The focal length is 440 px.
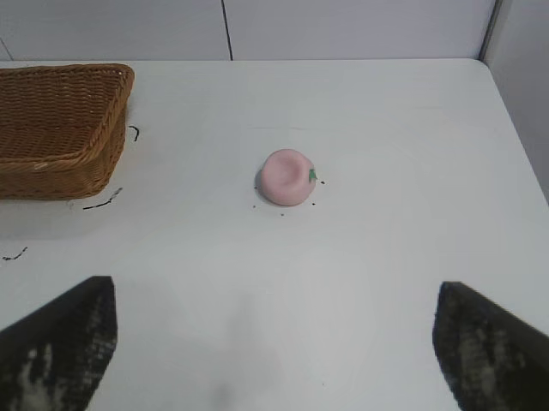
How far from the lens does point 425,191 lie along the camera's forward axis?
0.488 metres

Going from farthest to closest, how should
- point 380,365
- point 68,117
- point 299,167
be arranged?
point 68,117 → point 299,167 → point 380,365

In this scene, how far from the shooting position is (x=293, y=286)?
0.413 m

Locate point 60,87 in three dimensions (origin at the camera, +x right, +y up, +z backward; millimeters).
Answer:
(-280, 140, -573)

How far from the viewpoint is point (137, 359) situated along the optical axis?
37.2cm

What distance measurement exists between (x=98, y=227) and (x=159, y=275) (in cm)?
10.0

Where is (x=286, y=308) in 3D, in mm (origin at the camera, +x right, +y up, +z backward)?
(9, -102, -397)

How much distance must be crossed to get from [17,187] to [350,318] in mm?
375

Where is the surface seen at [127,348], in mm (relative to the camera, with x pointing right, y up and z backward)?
(-128, -131, -378)

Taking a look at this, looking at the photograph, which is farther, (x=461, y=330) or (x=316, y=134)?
(x=316, y=134)

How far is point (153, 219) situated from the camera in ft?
1.567

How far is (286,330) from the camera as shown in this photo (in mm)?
383

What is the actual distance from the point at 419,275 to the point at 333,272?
0.081 metres

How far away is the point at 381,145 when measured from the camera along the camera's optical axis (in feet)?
1.789

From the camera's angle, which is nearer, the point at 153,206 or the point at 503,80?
the point at 153,206

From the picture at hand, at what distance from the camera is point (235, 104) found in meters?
0.625

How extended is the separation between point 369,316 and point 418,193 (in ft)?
0.537

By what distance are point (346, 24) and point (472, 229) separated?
1.232ft

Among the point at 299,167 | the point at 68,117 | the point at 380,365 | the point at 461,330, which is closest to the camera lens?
the point at 461,330

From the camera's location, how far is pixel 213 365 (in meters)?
0.365

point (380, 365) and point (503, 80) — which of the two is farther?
point (503, 80)

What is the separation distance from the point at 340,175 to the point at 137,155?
0.254 m

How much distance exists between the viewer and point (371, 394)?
0.345 meters
